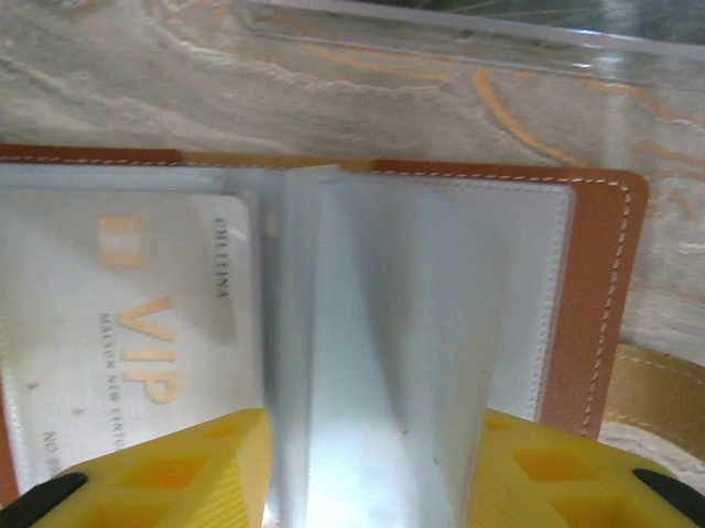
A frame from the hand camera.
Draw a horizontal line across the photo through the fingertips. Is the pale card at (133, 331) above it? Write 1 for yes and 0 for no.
1.
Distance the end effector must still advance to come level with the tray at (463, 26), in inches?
1.3 in along the approach axis.
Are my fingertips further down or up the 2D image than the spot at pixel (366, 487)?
In the 2D image, the fingertips appear further up.
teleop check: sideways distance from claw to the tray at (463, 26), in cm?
2.2 cm to the right, more or less.
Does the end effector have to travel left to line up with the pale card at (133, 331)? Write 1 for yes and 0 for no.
1
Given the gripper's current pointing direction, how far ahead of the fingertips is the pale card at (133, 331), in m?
Approximately 0.012 m.
